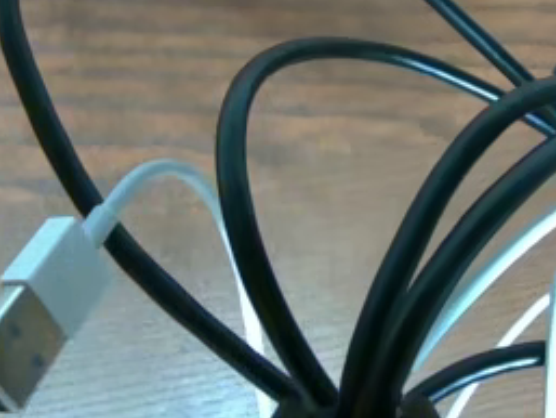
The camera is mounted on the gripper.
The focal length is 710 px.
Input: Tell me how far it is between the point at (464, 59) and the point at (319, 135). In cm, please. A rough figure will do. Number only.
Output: 8
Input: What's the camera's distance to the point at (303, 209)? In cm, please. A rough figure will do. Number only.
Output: 32
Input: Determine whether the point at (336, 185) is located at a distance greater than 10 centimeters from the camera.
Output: yep
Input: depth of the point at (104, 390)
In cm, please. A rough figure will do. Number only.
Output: 30
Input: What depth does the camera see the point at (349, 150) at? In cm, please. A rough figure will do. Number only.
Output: 32
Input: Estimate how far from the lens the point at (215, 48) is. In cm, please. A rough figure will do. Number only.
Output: 31
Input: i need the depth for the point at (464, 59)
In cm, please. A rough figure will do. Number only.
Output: 33
